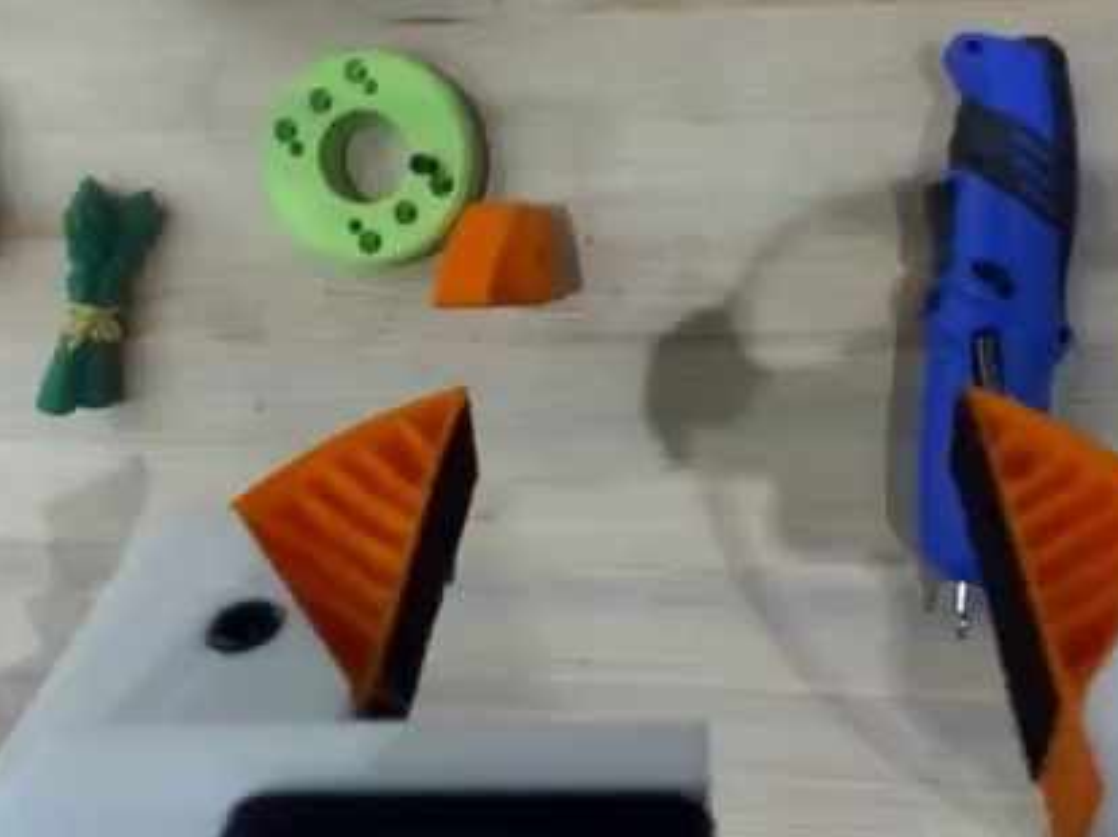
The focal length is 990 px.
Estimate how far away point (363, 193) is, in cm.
41.9
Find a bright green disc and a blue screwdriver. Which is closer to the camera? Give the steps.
Bright green disc: at (360, 87), depth ≈ 39.7 cm
Blue screwdriver: at (1000, 203), depth ≈ 35.4 cm
Comparison: 35.4 < 39.7
Answer: blue screwdriver
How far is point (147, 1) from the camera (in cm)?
42.7
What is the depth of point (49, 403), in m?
0.414
